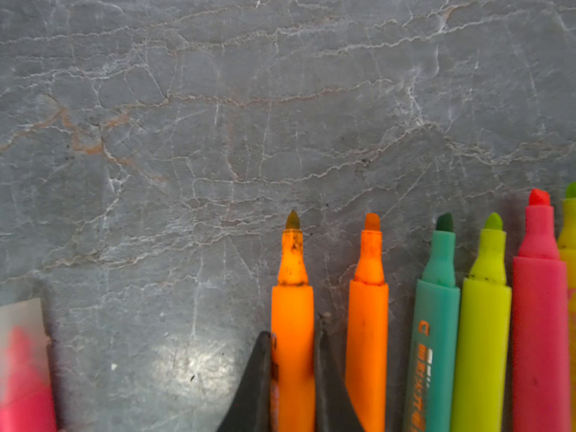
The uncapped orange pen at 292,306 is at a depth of 8.5 centimetres.
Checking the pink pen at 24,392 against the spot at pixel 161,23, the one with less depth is the pink pen at 24,392.
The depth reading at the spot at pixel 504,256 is 10.4 centimetres.
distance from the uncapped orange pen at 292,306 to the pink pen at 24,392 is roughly 11.0 centimetres
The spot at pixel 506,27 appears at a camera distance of 10.9 centimetres.
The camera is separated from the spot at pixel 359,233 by 10.8 centimetres.
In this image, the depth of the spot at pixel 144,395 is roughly 10.8 centimetres.
